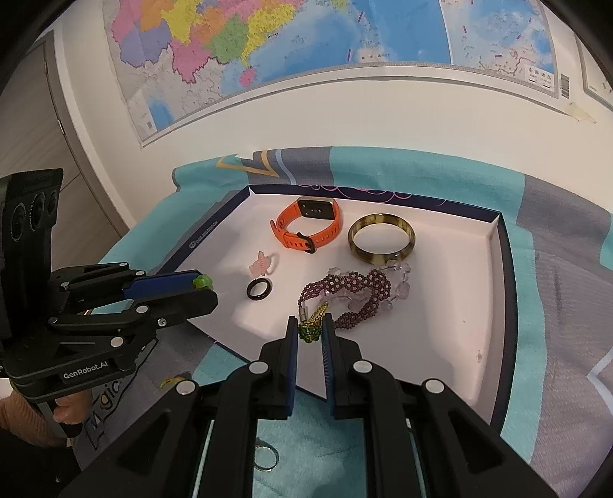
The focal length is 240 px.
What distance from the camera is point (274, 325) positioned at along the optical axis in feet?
0.571

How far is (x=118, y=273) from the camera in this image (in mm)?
131

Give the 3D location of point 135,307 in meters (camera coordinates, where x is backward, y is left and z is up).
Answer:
(-0.101, 0.094, -0.023)

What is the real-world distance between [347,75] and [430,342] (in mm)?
289

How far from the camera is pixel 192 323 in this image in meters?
0.191

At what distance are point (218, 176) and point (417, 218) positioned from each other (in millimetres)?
377

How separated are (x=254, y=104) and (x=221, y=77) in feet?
0.274

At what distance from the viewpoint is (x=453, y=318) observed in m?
0.140

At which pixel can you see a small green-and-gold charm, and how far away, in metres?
[311,328], 0.127 metres

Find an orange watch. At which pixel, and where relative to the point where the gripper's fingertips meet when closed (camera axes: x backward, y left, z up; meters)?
(307, 225), offset (-0.118, 0.002, 0.078)

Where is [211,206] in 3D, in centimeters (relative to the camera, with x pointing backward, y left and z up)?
(-35.1, 15.7, 9.5)

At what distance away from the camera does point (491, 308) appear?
0.134m

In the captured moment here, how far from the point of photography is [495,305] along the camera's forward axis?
13.2 centimetres

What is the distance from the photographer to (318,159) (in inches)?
11.78

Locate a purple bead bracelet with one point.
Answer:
(379, 285)

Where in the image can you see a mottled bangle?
(381,238)

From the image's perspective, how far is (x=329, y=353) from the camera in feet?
0.295

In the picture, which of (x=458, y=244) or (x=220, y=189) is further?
(x=220, y=189)

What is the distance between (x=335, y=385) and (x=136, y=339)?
3.78 inches

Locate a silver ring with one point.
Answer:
(266, 459)

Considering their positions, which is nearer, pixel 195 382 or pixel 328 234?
pixel 195 382
